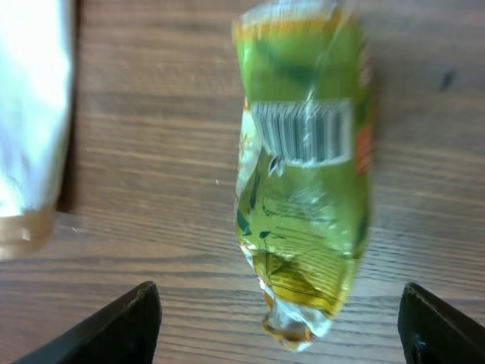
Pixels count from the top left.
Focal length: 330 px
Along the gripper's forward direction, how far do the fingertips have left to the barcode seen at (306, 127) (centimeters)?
Estimated 3.4 centimeters.
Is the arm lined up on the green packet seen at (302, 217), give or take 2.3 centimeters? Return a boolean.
True
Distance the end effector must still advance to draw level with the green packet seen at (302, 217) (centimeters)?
3.1 centimeters ahead.
